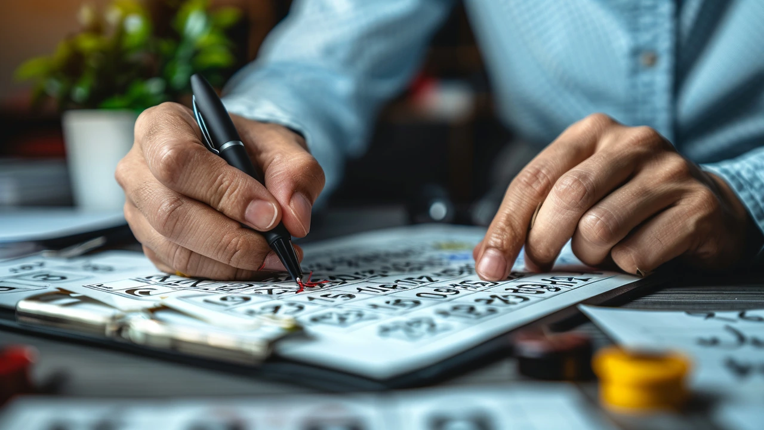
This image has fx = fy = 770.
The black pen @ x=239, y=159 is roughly 0.4 in across.
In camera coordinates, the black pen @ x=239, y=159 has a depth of 16.4 in.
